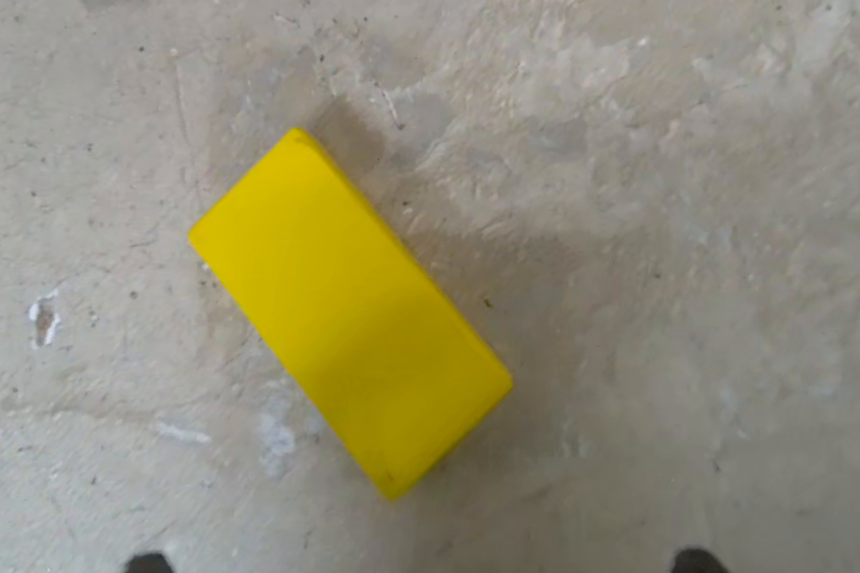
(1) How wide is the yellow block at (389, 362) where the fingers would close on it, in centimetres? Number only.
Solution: 2.9
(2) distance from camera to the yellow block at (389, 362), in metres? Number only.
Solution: 0.121
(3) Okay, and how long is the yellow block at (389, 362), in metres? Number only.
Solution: 0.057
